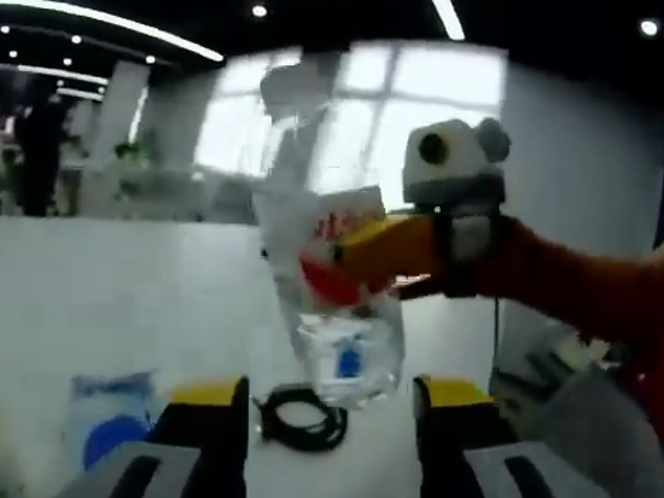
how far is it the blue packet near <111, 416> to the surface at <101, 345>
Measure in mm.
146 millimeters
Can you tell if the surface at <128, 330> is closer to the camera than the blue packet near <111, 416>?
nope
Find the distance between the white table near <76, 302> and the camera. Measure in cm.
36.8 centimeters
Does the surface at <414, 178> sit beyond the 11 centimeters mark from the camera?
yep
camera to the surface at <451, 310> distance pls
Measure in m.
0.970 meters
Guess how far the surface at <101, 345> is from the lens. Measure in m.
0.313 meters
